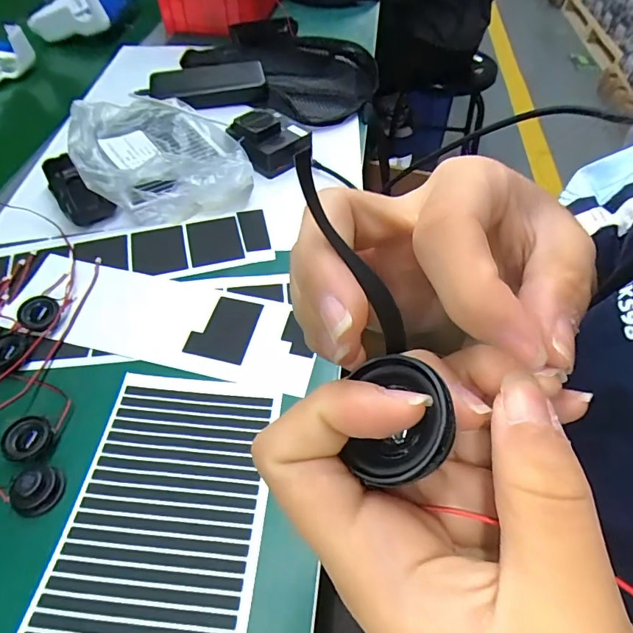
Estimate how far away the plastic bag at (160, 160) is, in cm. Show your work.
Opposite edges: (71, 160), (250, 161)
Actual size ~ 19.7 cm
Apparent size = sqrt((250 - 71)**2 + (161 - 160)**2) = 179 px
Focal length ~ 440 px
Distance from the camera = focal length * actual size / apparent size = 440 * 19.7 / 179 = 48.4 cm
